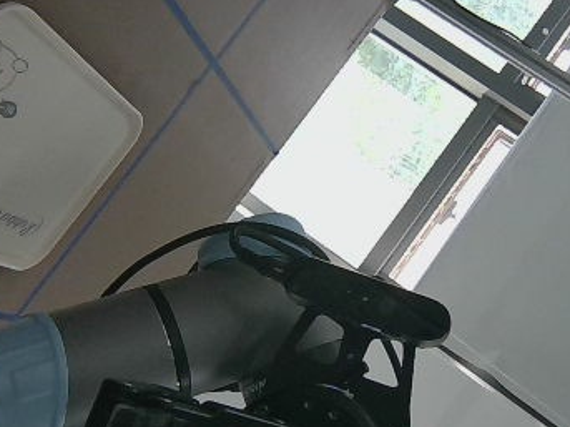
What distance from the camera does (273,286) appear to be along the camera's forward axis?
0.488m

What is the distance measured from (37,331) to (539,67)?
3.565 ft

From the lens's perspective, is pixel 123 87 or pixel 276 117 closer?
pixel 123 87

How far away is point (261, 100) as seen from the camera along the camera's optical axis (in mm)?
1195

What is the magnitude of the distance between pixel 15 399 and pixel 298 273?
0.168m

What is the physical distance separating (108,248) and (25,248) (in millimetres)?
178

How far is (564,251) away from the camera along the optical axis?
2.266m

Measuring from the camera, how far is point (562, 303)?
223.4 centimetres

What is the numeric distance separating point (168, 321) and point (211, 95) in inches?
24.99

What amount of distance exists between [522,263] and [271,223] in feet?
6.396

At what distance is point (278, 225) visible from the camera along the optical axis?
0.484 m

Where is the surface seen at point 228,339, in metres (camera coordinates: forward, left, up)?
(0.464, 0.034, -0.076)

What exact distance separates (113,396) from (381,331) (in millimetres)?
145

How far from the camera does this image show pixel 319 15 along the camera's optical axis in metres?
1.177

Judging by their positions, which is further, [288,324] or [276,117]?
[276,117]

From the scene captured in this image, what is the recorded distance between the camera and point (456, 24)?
135.7 cm

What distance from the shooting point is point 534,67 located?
51.55 inches

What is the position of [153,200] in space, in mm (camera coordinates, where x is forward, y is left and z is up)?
(1099, 180, 17)

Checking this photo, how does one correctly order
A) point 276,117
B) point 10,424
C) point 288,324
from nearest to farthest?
1. point 10,424
2. point 288,324
3. point 276,117

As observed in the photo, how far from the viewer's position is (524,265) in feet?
7.494

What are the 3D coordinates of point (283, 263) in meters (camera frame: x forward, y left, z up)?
(0.397, 0.001, -0.026)

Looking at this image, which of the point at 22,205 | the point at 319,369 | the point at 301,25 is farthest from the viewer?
the point at 301,25

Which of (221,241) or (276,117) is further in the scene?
(276,117)
